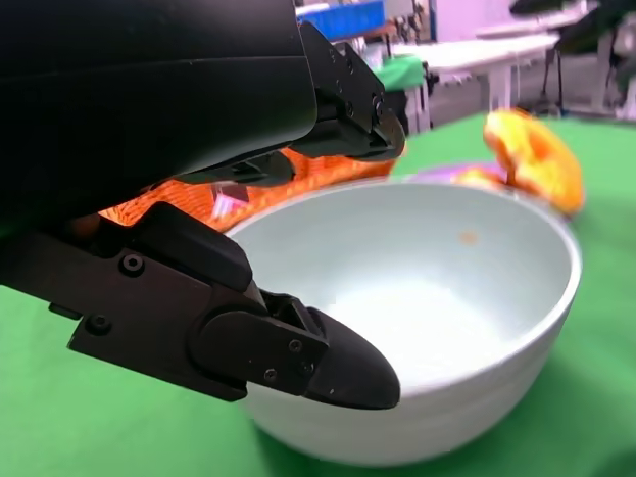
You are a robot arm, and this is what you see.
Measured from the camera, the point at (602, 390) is 220 millimeters away.
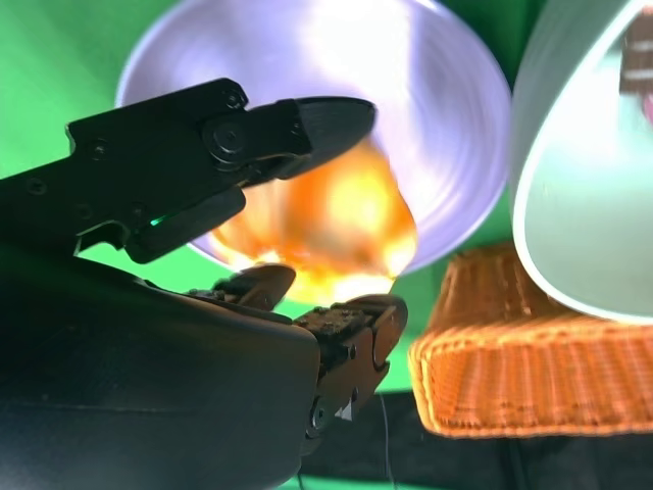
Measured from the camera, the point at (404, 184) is 228 millimeters away.
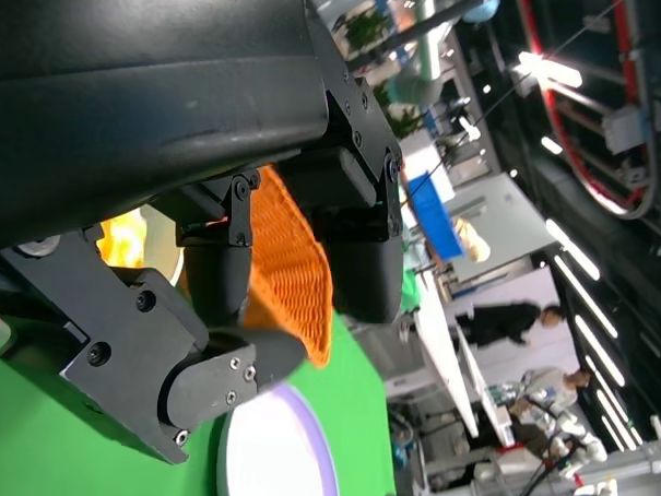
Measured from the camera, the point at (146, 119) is 68 millimeters away.
